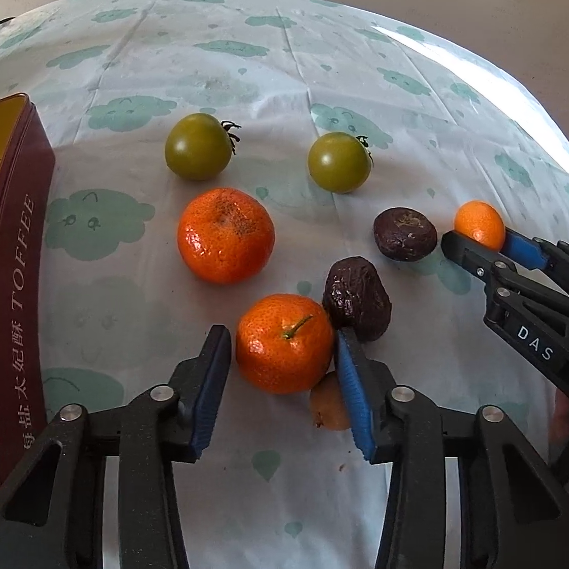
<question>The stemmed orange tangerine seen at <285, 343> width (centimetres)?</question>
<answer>Around 3.7 cm across.</answer>
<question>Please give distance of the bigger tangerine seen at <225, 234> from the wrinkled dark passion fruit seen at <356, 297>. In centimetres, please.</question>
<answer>I'd say 5.8 cm.</answer>
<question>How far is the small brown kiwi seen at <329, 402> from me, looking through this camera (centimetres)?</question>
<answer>That's 11.0 cm.</answer>
